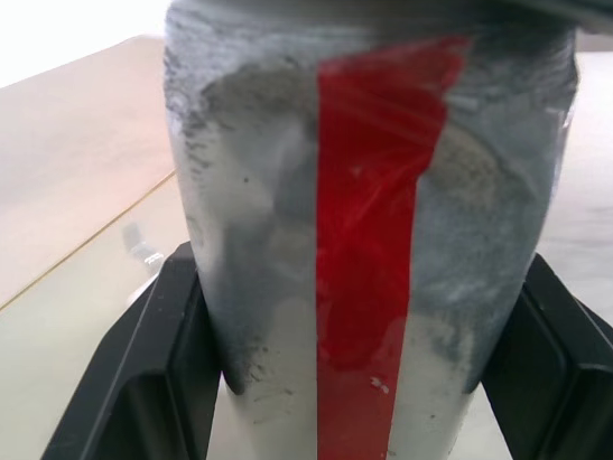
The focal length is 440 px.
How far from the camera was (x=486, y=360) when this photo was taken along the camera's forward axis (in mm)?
73

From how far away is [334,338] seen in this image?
6.2cm

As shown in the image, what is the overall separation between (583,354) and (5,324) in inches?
9.60

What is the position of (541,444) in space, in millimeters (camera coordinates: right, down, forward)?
(35, 32, 66)

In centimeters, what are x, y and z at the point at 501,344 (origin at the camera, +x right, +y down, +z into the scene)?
(3.2, 1.9, 7.2)

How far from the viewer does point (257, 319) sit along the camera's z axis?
0.063m

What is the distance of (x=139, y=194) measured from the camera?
30.6cm

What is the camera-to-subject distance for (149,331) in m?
0.062

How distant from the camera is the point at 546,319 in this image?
0.064 metres

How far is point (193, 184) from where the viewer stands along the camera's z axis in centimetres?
5.8

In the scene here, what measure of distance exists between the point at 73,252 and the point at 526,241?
258 millimetres

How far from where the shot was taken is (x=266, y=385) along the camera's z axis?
2.78 inches

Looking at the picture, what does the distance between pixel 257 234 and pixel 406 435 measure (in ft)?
0.150

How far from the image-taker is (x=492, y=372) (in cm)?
7.6

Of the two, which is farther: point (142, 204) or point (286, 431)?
point (142, 204)

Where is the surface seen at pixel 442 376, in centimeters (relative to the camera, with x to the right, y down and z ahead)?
(2.1, 2.3, 6.8)

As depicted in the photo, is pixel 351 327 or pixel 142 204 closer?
pixel 351 327

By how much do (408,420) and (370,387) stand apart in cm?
1.2

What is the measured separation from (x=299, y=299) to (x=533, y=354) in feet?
0.117
